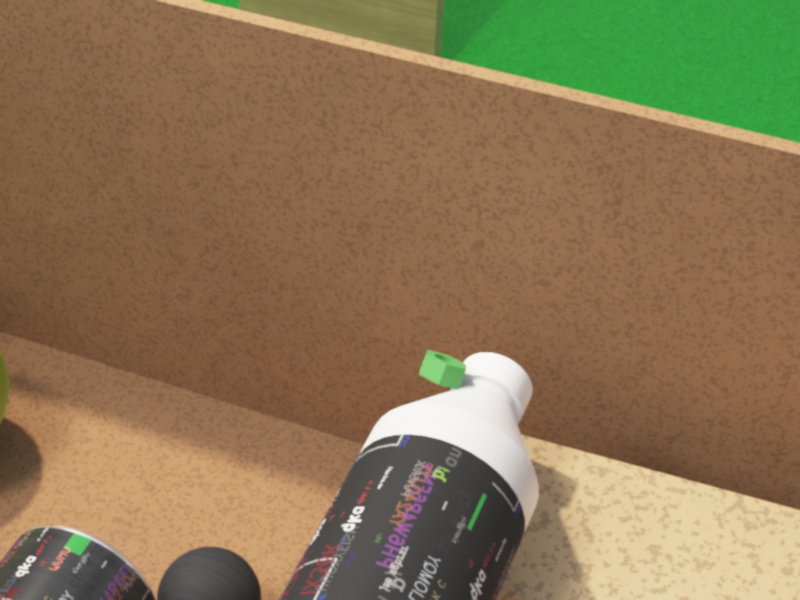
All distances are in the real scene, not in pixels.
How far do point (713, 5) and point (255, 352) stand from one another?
2049 millimetres

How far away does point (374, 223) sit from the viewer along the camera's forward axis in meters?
0.629

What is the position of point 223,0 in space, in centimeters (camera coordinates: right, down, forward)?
(-29.8, -50.6, 254.5)

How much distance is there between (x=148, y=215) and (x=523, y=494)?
0.235 meters

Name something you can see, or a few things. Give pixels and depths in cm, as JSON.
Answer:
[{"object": "bottle", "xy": [430, 498], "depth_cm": 51.0}]

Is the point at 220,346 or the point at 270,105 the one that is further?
the point at 220,346

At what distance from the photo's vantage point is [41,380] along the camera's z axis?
743 mm

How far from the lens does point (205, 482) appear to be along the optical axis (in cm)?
69.7

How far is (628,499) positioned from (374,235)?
0.151 meters

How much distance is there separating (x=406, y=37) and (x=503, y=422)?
1844 millimetres

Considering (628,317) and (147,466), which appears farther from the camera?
(147,466)

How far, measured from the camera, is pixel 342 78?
1.933 ft

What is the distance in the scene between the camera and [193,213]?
66.5 centimetres

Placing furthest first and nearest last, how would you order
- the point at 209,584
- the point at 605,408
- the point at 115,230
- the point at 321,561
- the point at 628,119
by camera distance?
the point at 115,230 > the point at 605,408 > the point at 209,584 > the point at 628,119 > the point at 321,561

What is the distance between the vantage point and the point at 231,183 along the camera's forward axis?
0.646m

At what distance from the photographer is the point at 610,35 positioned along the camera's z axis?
2.503 metres

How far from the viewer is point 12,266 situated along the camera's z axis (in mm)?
734

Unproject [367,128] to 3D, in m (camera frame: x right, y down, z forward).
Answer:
(-0.013, -0.068, 0.600)
